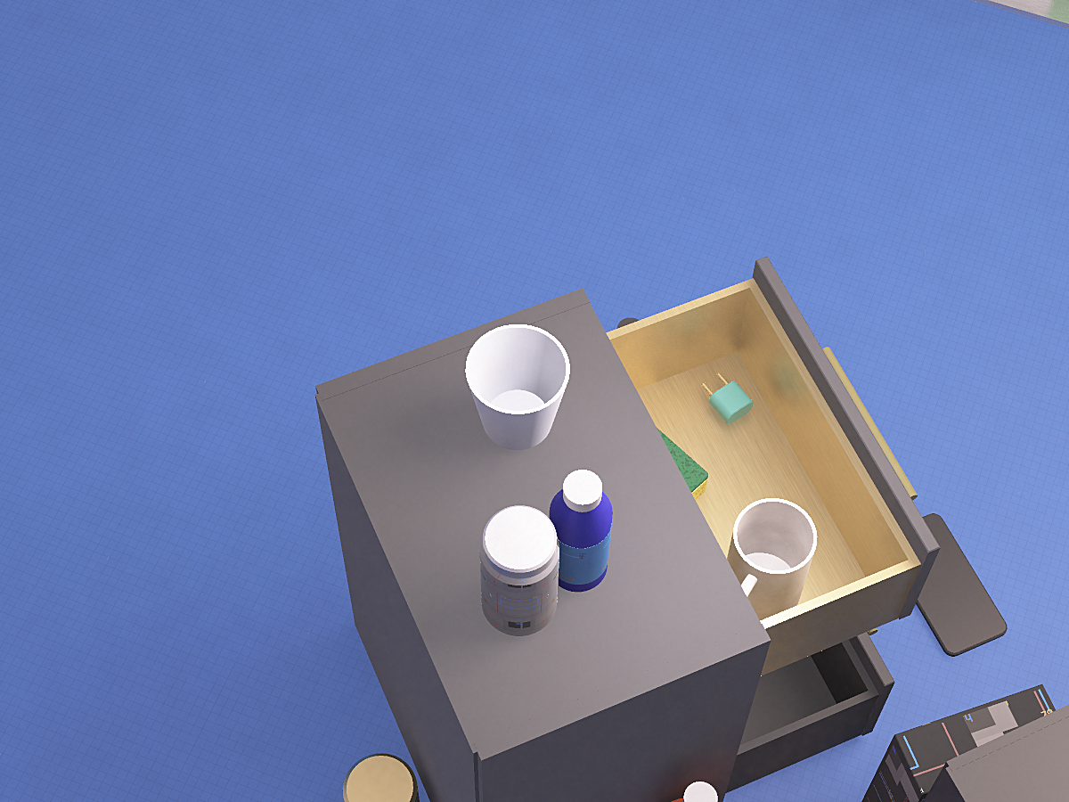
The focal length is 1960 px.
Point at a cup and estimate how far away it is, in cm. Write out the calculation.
Location: (518, 383)
Edges: (491, 440), (533, 326)
Size in the image = sqrt((533 - 491)^2 + (440 - 326)^2) = 121 px
True size: about 10.3 cm
Distance = focal length * true size / size in the image = 1960 * 10.3 / 121 = 166.8 cm
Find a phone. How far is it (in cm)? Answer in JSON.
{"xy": [957, 598], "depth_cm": 216.0}
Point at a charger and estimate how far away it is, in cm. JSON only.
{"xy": [729, 400], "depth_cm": 186.8}
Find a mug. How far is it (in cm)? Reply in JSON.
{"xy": [772, 548], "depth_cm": 179.5}
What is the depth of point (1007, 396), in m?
2.30
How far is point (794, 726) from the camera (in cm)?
195.2
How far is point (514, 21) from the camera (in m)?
2.57
